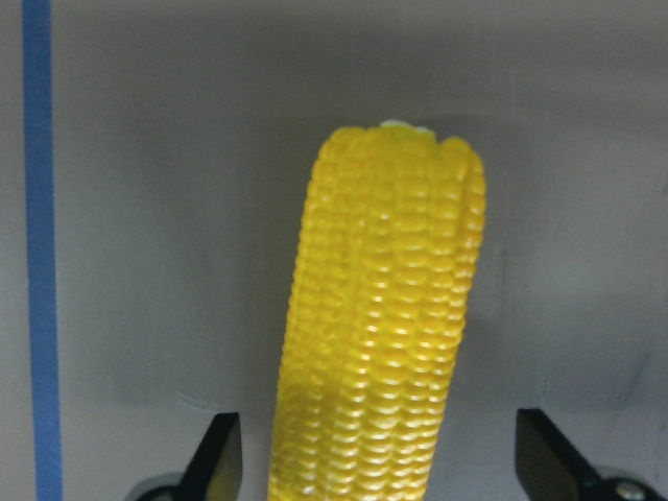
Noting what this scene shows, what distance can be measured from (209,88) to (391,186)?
79 mm

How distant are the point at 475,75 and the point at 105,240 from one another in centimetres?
13.7

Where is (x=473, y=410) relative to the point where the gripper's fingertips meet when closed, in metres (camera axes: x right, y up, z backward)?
(0.035, 0.002, -0.008)

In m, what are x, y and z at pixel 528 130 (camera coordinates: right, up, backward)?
(0.063, 0.040, -0.161)

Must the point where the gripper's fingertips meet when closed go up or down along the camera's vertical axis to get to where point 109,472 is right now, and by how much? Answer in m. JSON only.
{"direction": "down", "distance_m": 0.021}

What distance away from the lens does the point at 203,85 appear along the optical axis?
0.161m

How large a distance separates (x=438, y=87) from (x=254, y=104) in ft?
0.203

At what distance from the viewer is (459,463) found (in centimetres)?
17.1

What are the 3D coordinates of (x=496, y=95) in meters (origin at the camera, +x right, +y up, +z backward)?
(0.052, 0.051, -0.160)

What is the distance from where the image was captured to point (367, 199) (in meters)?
0.121

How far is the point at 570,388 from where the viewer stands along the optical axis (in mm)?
168

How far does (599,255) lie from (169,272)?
0.147 m

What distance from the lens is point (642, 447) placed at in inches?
6.66

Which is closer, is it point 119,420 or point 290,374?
point 290,374

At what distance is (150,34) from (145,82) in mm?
16

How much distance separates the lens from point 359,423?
125 millimetres

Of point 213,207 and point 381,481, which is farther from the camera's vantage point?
point 213,207

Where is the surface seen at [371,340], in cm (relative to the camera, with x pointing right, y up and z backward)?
(0.8, -2.3, -12.3)

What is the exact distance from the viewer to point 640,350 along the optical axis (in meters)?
0.166

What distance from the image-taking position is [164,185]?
16.4 centimetres

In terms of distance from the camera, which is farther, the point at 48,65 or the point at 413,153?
the point at 48,65

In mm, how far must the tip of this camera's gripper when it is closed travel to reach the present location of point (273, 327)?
47

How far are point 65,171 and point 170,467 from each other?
0.110 meters

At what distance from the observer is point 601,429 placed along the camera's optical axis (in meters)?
0.169

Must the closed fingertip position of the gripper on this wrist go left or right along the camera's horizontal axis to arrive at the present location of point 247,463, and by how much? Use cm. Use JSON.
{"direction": "left", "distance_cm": 4.4}
